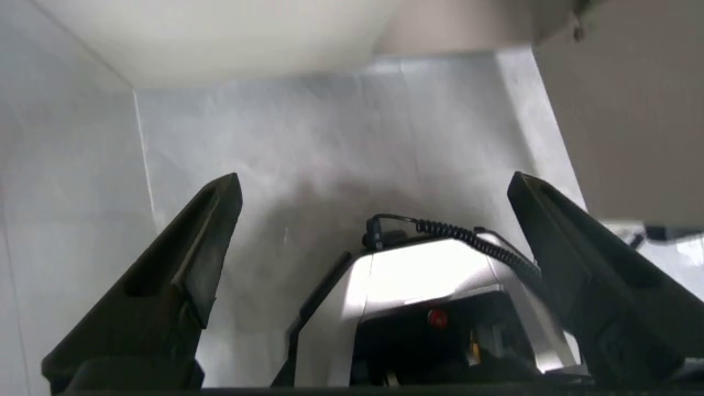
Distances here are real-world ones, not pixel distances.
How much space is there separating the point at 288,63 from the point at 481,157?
51.4cm

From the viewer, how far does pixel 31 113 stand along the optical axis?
1.225 feet

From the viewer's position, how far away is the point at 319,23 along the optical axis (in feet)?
1.484

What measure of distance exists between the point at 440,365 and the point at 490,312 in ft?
0.388

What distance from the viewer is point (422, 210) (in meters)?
0.813

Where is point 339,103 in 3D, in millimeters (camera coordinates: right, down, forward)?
(-23, -204, 761)

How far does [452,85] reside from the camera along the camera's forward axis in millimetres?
828

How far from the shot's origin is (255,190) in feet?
2.383

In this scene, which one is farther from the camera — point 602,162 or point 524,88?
point 524,88

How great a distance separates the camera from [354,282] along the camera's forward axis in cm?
52.0

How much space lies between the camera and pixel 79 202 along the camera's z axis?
45.1cm

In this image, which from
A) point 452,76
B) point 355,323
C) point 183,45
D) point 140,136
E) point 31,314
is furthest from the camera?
point 452,76

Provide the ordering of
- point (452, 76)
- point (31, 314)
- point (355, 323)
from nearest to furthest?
point (31, 314) → point (355, 323) → point (452, 76)

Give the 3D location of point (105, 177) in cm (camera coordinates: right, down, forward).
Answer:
(-35.7, -3.2, 51.8)

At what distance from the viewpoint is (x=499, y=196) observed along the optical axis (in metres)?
0.856

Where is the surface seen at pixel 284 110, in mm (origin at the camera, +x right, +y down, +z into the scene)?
(-135, -183, 735)

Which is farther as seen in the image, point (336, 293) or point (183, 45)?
point (336, 293)

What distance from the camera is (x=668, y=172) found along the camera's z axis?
597 millimetres

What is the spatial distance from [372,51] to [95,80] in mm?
402

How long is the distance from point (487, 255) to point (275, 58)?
0.448 metres

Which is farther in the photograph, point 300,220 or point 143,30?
point 300,220

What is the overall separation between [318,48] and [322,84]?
0.229m

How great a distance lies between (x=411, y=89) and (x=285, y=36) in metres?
0.403
